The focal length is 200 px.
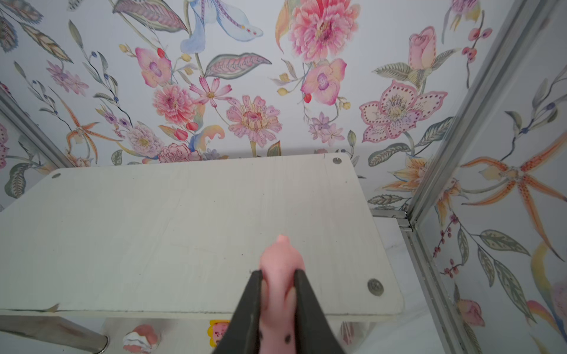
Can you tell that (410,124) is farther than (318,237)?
Yes

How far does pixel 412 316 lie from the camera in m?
0.432

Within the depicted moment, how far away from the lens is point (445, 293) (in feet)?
1.619

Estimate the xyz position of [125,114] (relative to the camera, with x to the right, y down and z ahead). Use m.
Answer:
(-0.435, -0.143, 0.574)

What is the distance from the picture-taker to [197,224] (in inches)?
9.22

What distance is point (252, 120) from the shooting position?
53.7 centimetres

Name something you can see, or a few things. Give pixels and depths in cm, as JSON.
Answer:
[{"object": "pale pink pig", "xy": [280, 254], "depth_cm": 9.1}]

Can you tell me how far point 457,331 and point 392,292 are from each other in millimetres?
484

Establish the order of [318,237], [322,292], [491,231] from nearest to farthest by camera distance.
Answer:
1. [322,292]
2. [318,237]
3. [491,231]

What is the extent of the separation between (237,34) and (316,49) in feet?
0.548

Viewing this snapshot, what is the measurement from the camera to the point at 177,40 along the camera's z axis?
0.437 meters

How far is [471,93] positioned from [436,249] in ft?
1.257

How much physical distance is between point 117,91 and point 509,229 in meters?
0.907

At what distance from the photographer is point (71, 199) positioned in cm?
28.7

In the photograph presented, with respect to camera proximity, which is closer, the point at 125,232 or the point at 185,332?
the point at 125,232

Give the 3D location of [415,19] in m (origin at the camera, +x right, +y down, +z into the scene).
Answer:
(0.251, -0.249, 0.356)

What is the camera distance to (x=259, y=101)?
501 mm

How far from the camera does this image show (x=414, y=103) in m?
0.443
